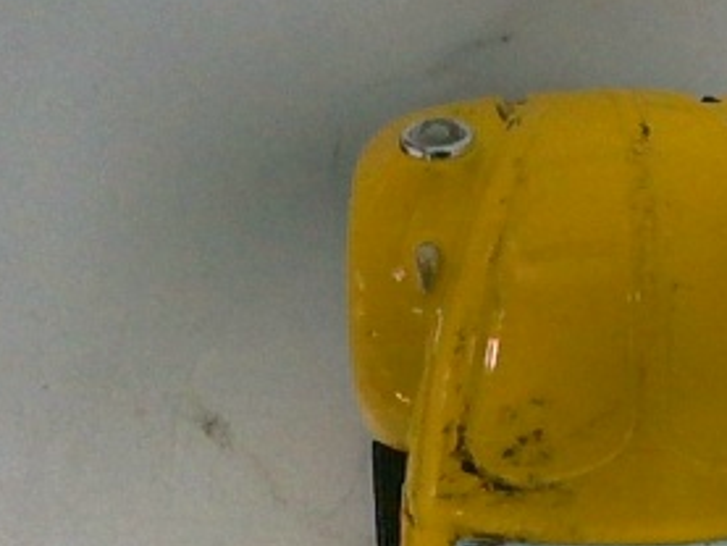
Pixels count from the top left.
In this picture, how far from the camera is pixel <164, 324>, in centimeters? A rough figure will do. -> 11
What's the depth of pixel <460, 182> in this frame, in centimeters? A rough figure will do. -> 8
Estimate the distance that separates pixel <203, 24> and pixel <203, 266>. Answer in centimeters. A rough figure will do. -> 2
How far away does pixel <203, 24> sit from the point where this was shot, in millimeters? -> 106
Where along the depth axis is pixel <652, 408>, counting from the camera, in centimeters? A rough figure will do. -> 7
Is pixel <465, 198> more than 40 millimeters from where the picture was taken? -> Yes
